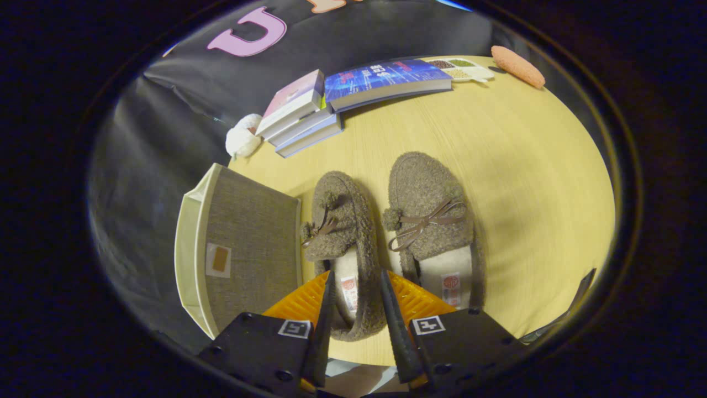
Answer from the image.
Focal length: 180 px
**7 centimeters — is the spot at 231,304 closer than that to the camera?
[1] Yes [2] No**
2

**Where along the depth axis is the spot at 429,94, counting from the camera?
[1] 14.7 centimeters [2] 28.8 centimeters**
2

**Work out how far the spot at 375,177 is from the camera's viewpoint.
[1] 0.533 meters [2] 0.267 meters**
2

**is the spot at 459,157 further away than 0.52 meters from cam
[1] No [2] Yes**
1

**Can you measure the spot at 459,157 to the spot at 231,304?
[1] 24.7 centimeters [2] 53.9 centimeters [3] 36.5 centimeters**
3

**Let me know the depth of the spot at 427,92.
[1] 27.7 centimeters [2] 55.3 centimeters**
1

